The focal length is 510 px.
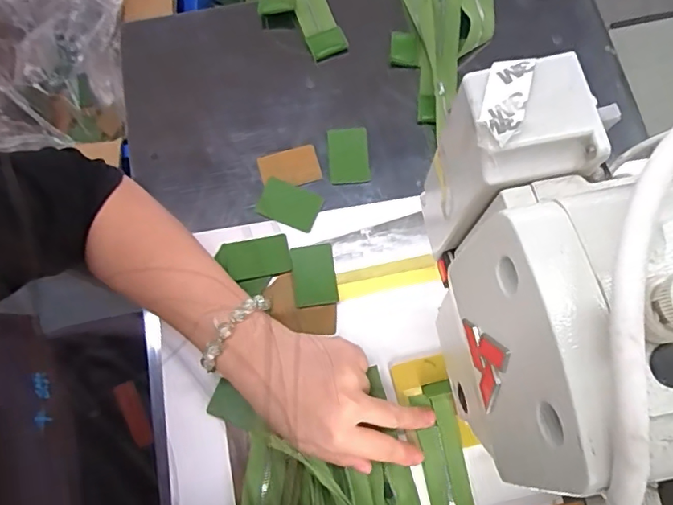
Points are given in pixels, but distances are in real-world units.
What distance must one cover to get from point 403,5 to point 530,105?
1.198 ft

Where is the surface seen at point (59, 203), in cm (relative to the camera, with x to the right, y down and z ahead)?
(-22.4, -3.9, 41.2)

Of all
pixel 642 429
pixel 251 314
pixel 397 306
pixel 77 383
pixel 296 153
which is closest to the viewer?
pixel 642 429

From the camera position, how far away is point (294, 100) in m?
0.466

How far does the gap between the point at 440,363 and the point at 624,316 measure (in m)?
0.269

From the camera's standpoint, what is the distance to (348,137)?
0.455 metres

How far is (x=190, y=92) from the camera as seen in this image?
46.7 cm

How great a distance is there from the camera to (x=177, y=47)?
1.585 ft

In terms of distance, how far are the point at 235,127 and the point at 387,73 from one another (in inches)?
5.93

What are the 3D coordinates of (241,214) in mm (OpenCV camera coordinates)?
(-82, -33, 441)

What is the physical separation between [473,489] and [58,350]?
1.384 ft

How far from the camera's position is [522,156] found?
0.602 feet

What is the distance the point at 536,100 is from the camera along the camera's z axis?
0.601ft

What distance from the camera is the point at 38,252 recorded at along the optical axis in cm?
43.0

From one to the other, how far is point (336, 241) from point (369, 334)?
8.3cm

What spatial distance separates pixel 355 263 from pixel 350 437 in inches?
5.90

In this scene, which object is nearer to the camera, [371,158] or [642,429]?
[642,429]

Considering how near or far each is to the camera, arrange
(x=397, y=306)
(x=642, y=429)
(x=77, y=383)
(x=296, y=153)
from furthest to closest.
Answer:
(x=77, y=383), (x=296, y=153), (x=397, y=306), (x=642, y=429)

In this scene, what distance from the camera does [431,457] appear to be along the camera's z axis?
37.9 cm

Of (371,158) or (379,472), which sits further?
(371,158)

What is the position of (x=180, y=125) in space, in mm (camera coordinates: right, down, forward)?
(-141, -114, 460)

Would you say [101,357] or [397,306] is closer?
[397,306]

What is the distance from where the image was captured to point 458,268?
0.219 m
